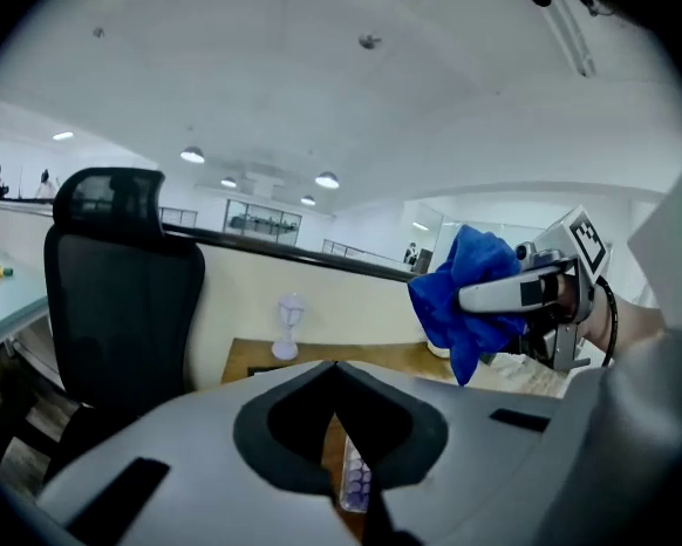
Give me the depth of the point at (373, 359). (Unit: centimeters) 56.4 centimeters.
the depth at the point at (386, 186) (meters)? 3.547 meters.
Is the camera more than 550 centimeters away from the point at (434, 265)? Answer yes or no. No.
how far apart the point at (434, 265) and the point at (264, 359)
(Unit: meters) 4.296 meters.
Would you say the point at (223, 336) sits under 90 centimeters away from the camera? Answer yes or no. Yes.
